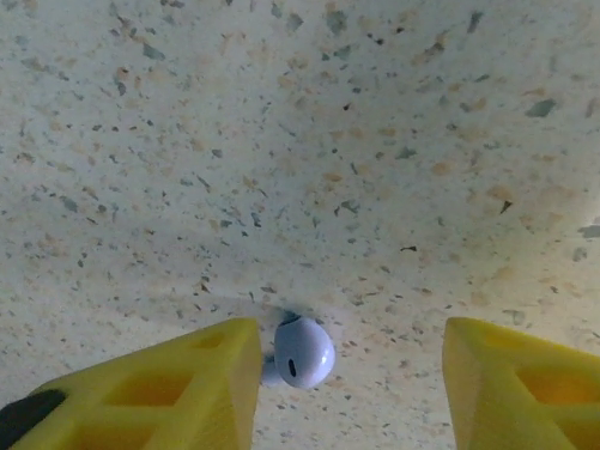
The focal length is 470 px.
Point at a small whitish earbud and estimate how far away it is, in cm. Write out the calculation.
Pixel: (303, 350)
Opposite edges: (291, 386), (312, 318)
Apparent span = √((312 − 291)² + (386 − 318)²) = 71 px
Physical span ≈ 1.7 cm
Distance = focal length × physical span / apparent span = 470 × 1.7 / 71 = 11.3 cm
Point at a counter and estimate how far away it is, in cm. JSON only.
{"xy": [379, 56], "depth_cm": 7.6}
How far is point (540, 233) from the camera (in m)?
0.086
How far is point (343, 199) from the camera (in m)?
0.093
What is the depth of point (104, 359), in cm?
15.8
